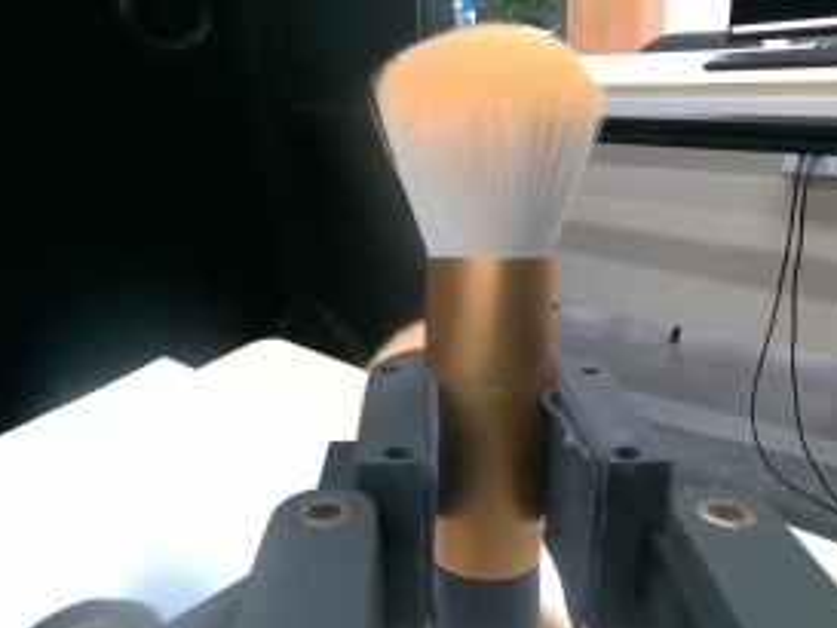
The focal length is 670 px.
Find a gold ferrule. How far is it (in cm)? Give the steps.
Position in the image: (485, 292)
Edges: (490, 258), (490, 577)
Span in pixels = 577 - 258 = 319 px
Physical span ≈ 4.4 cm
Distance from the camera = focal length * physical span / span in pixels = 670 * 4.4 / 319 = 9.2 cm
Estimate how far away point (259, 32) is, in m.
1.302
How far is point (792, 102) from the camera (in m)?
1.094
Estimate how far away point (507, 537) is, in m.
0.093
